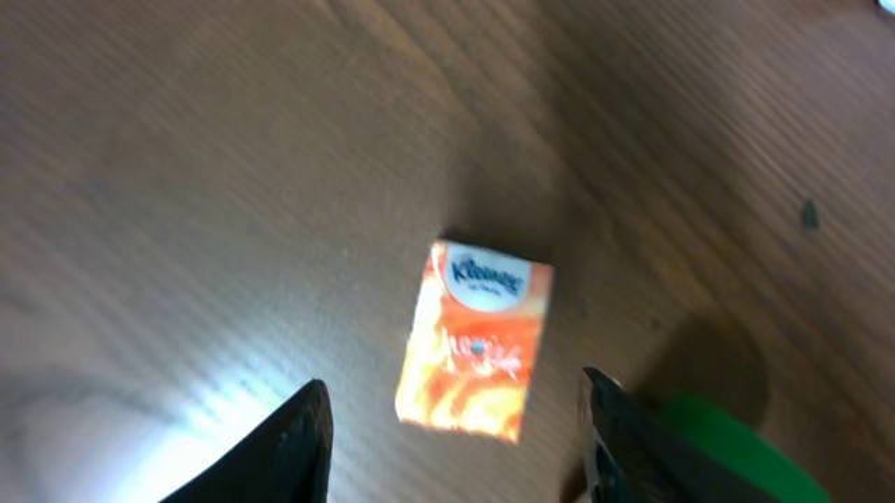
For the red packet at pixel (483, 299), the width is 5.2 centimeters.
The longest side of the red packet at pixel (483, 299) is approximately 7.5 centimeters.
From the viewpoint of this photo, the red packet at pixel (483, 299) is 18.7 centimeters away.
